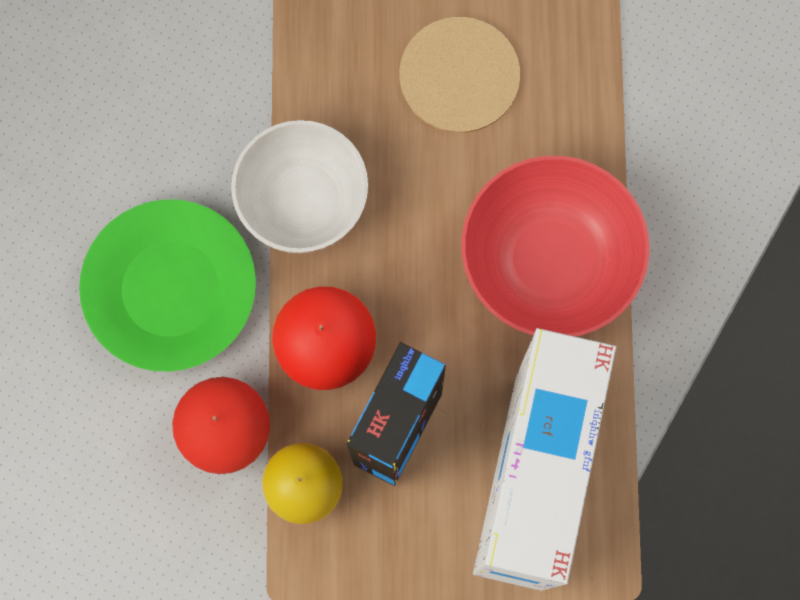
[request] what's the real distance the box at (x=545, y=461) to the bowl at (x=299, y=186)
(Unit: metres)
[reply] 0.37 m
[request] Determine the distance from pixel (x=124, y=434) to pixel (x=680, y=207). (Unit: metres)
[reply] 0.49 m
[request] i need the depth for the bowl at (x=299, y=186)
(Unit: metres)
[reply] 1.29 m
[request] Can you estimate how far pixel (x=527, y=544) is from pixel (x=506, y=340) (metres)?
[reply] 0.28 m
